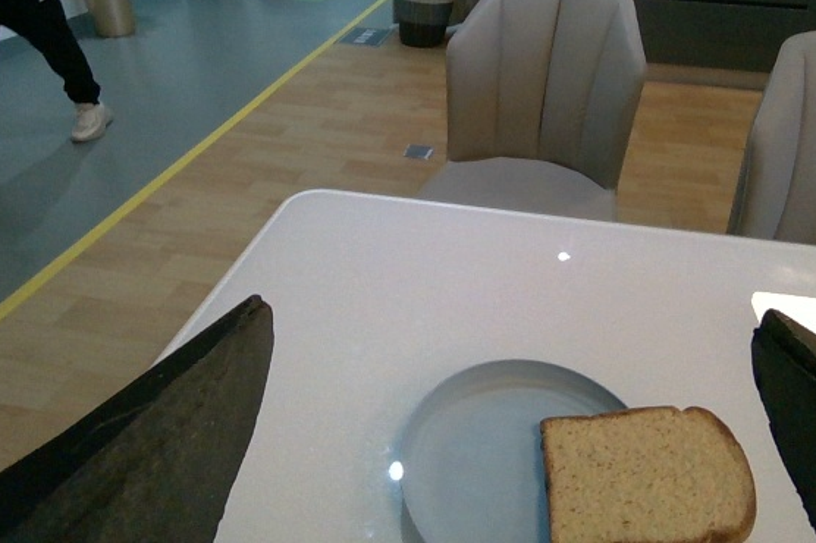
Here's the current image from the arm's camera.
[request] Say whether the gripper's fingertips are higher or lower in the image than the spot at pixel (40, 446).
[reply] In the image, the gripper's fingertips appear higher than the spot at pixel (40, 446).
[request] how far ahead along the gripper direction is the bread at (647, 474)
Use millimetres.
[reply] Close to 186mm.
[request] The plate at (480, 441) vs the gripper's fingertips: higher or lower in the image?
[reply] The plate at (480, 441) is lower in the image.
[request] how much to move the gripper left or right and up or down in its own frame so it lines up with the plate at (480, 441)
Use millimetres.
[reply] Shift 11mm to the right and 344mm down.
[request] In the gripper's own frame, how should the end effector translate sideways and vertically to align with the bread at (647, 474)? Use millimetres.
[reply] Go 129mm to the right and 313mm down.
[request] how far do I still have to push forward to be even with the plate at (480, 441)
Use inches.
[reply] Approximately 9.4in.
